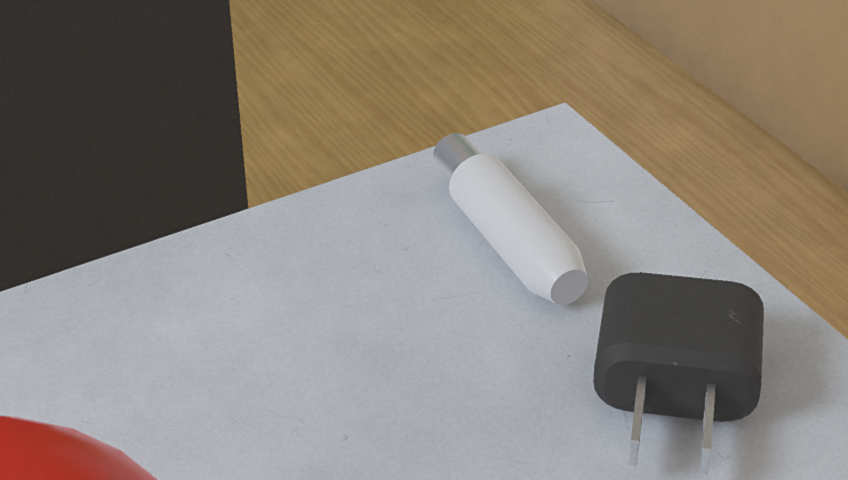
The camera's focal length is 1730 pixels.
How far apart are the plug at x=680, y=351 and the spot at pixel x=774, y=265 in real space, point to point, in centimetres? approx 121.6cm
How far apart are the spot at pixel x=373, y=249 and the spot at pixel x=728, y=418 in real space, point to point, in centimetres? approx 8.9cm
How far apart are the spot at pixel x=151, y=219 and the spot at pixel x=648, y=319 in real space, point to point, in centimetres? approx 38.1cm
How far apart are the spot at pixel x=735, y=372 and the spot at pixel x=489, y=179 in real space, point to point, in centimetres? approx 7.7cm
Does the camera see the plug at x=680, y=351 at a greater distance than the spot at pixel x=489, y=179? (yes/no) No.
